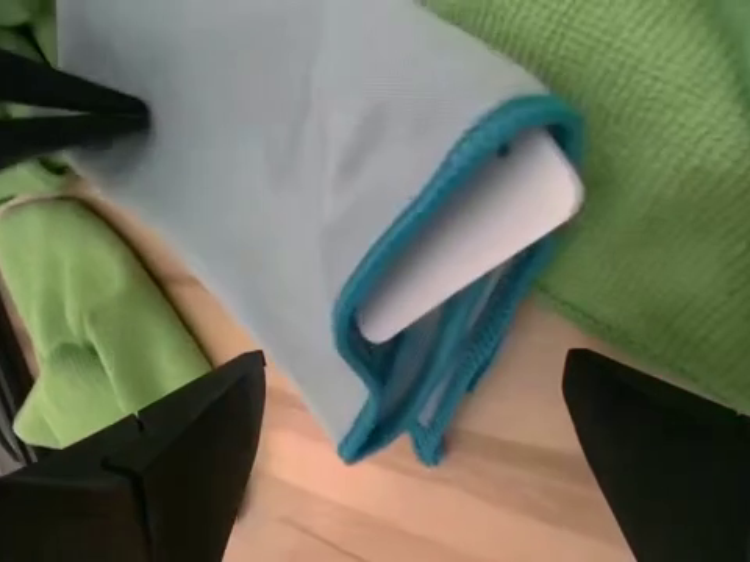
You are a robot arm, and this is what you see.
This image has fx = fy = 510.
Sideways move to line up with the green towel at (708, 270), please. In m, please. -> 0.051m to the right
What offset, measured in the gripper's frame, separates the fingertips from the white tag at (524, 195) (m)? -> 0.017m to the right, 0.040m up, 0.010m back
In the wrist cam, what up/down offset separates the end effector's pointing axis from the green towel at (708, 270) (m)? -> 0.026m up
